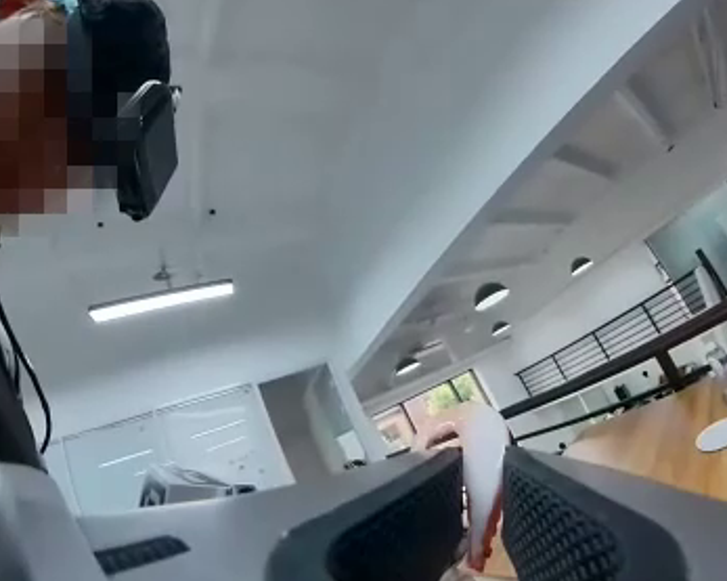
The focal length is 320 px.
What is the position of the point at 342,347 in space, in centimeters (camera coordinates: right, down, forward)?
(-21.2, 54.0, 316.8)

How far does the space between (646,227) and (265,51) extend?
5.101m

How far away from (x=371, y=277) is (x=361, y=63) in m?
1.429

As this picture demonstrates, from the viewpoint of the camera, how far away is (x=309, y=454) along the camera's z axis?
15.045 ft

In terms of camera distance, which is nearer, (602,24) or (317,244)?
(602,24)

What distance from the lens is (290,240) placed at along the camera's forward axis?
115.87 inches

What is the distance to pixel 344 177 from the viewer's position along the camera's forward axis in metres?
2.615

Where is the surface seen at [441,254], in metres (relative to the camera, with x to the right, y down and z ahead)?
(0.406, -0.196, 1.687)

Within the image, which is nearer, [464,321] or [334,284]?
[334,284]

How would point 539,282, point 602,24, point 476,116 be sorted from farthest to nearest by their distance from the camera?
point 539,282 > point 476,116 > point 602,24

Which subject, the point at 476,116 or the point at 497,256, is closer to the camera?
the point at 476,116

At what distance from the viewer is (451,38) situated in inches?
55.97

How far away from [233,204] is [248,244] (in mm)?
438

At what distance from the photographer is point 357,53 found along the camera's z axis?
5.733ft

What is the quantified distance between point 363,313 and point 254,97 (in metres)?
1.689

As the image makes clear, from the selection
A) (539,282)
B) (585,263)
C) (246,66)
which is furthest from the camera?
(539,282)

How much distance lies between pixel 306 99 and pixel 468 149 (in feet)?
3.714

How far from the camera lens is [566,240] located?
4.637 m

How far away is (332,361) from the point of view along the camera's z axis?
3129mm

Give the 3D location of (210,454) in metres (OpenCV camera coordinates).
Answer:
(-1.283, 1.231, 2.455)

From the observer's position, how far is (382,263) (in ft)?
7.476

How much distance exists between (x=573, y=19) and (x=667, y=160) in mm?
3997

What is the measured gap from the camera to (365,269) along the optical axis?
2518mm
